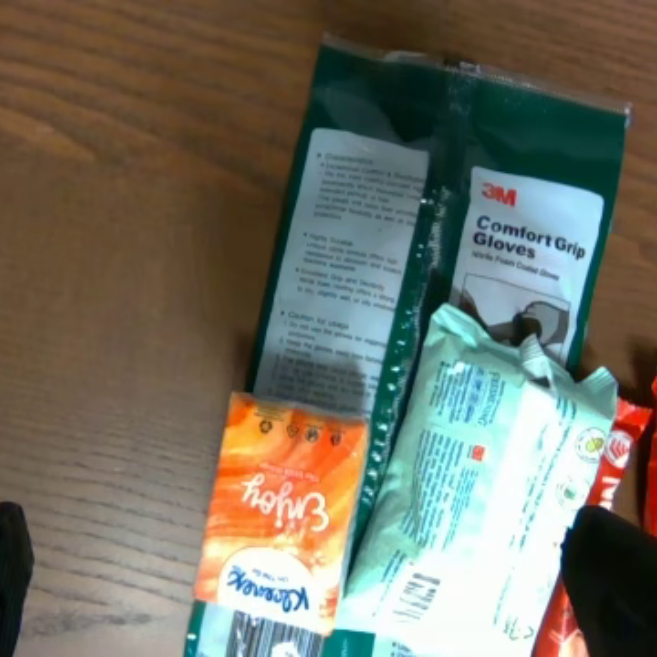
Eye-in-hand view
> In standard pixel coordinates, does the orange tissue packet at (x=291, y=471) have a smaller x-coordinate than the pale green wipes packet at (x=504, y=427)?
yes
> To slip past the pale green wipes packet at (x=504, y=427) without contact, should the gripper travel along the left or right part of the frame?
left
